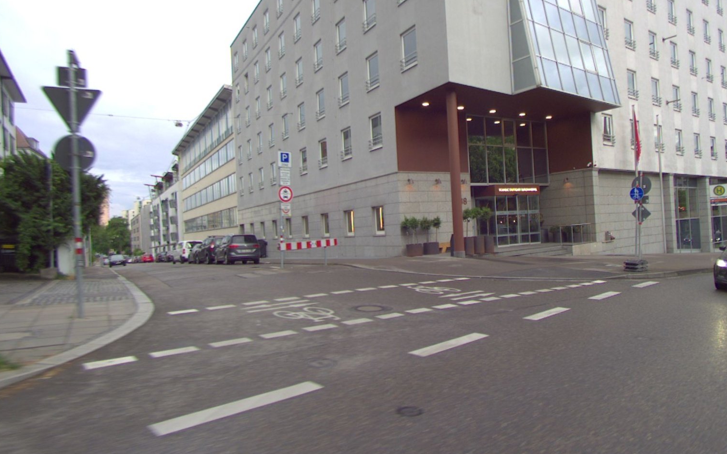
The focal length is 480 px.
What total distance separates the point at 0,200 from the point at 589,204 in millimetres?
25398

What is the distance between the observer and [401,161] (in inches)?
831

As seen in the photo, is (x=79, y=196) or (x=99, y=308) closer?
(x=99, y=308)

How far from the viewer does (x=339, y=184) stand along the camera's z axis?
26.1m

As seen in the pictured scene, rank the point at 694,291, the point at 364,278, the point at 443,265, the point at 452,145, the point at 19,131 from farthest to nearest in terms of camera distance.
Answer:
the point at 19,131
the point at 452,145
the point at 443,265
the point at 364,278
the point at 694,291

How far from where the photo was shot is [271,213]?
3662 centimetres

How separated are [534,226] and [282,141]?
18.1 metres

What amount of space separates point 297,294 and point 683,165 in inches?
1196

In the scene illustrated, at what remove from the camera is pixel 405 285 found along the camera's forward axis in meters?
11.6

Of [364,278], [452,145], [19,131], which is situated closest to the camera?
[364,278]

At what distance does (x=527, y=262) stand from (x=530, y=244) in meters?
7.27

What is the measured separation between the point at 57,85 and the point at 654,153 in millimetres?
29875

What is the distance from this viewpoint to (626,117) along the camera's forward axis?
25811 mm

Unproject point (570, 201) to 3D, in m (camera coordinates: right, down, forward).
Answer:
(11.00, -1.30, 24.86)

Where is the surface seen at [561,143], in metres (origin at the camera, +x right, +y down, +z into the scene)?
(10.65, -4.32, 25.19)

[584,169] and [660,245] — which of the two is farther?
[660,245]

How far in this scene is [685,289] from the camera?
10.9m

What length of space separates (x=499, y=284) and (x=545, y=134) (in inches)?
664

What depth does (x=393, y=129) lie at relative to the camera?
2126 centimetres

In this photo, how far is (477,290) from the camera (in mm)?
10784

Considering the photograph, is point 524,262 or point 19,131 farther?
point 19,131

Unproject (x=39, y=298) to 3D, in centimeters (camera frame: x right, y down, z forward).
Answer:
(-679, 144, 1029)

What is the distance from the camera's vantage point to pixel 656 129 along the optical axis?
27.9 m
